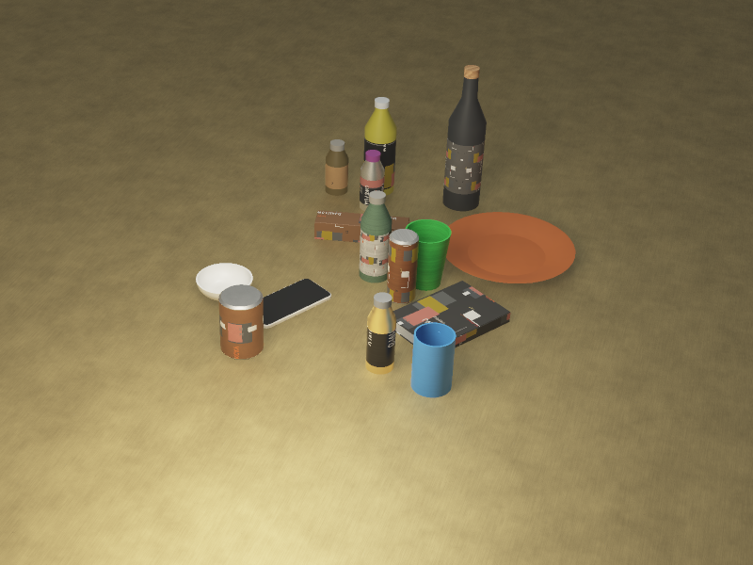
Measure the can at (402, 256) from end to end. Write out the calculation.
Real size ≈ 13.9 cm
Endpoints: (400, 303), (404, 229)
Size in the image = √((404 - 400)² + (303 - 229)²) = 74 px
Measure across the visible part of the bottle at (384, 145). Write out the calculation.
Real size ≈ 6.4 cm
Endpoints: (365, 144), (396, 146)
Size in the image = √((396 - 365)² + (146 - 144)²) = 31 px
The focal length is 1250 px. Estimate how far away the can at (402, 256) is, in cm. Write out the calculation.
Depth = focal length × real size / size in the image = 1250 × 13.9 / 74 = 234.8 cm
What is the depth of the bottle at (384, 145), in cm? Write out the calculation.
Depth = focal length × real size / size in the image = 1250 × 6.4 / 31 = 258.1 cm
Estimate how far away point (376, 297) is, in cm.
205.6
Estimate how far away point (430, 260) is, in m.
2.28
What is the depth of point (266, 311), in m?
2.24
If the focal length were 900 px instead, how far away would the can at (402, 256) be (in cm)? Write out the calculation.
Depth = focal length × real size / size in the image = 900 × 13.9 / 74 = 169.1 cm
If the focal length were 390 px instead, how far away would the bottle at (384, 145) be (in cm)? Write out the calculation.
Depth = focal length × real size / size in the image = 390 × 6.4 / 31 = 80.5 cm
